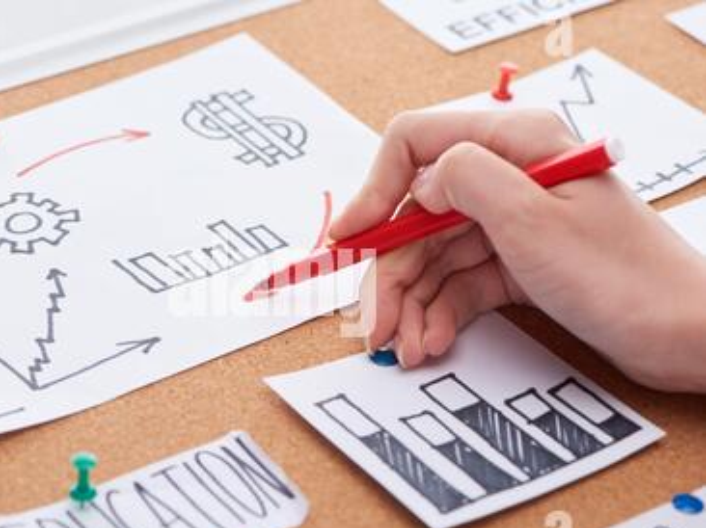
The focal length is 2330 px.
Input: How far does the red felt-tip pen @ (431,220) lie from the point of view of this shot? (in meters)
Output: 0.82
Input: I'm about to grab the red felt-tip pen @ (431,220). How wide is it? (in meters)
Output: 0.01
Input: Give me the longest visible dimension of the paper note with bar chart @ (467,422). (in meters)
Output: 0.13
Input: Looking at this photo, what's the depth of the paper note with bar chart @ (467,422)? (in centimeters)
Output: 79
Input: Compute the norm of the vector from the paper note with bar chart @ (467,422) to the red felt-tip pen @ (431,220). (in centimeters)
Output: 8
